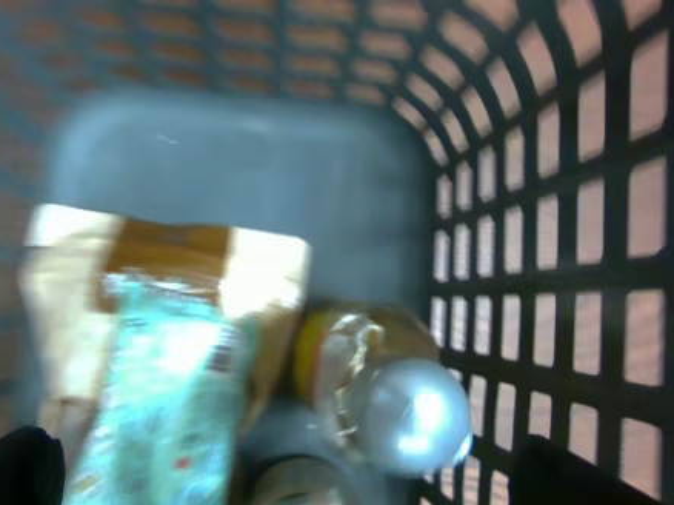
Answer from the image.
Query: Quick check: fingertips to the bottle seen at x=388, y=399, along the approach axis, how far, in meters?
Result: 0.034 meters ahead.
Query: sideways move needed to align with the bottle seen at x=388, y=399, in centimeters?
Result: 2.9 centimeters right, more or less.
